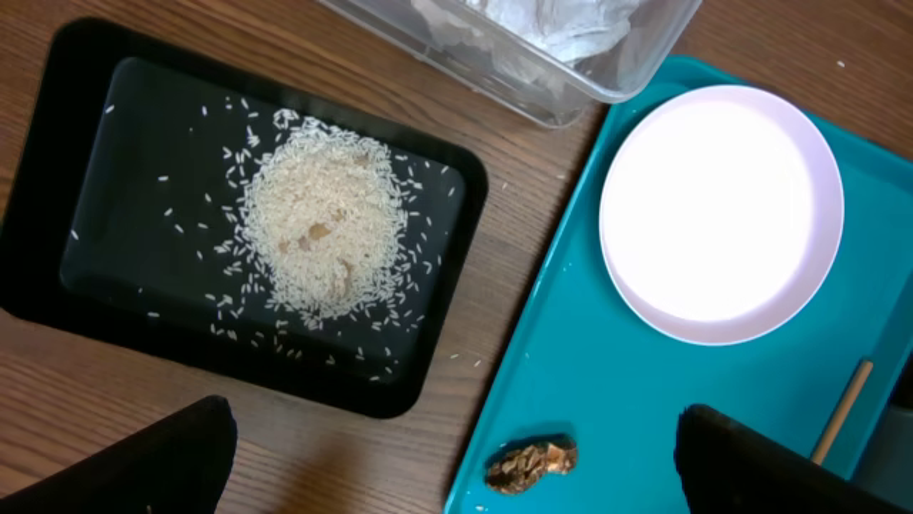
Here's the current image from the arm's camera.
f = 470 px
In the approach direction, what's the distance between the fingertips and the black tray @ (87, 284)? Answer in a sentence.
The approach-axis offset between the TCP and the black tray @ (87, 284) is 20.4 cm.
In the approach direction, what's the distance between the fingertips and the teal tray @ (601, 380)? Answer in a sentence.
The approach-axis offset between the TCP and the teal tray @ (601, 380) is 20.8 cm.
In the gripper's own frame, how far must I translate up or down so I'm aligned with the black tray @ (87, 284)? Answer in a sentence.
The TCP, moving up or down in gripper coordinates to center on the black tray @ (87, 284), needs to go 8.3 cm down.
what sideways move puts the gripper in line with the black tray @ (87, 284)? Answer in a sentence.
Compared with the fingertips, the black tray @ (87, 284) sits off to the side by 25.4 cm left.
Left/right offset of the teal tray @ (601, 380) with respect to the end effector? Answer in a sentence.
Lining my fingers up with the teal tray @ (601, 380) takes a sideways move of 11.1 cm right.
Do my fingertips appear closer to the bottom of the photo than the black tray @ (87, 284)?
Yes.
